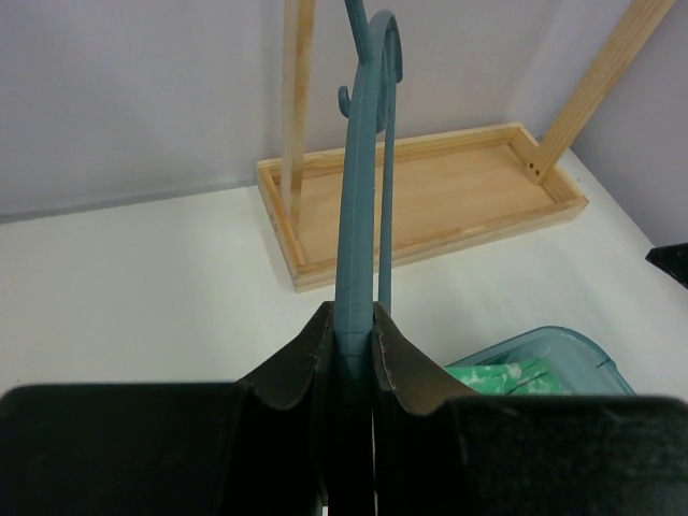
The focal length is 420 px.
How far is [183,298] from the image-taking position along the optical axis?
1.990ft

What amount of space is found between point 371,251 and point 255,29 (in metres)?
0.55

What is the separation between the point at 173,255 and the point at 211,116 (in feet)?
0.72

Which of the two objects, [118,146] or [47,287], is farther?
[118,146]

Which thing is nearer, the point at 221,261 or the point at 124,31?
the point at 124,31

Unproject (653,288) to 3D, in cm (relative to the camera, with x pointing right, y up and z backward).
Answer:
(55.1, -5.4, -75.3)

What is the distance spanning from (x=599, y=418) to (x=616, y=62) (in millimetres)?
792

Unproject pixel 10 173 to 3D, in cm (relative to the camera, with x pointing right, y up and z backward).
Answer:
(-49.0, 12.3, -60.0)

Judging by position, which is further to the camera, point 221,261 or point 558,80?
point 558,80

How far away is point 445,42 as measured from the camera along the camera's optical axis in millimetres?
683

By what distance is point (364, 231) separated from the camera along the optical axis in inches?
4.99

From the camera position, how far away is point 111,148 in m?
0.63

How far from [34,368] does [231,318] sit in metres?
0.25

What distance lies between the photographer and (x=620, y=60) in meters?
0.64

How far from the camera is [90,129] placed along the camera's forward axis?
58.9cm

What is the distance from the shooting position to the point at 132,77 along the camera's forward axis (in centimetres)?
55.3

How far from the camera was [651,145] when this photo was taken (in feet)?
2.69
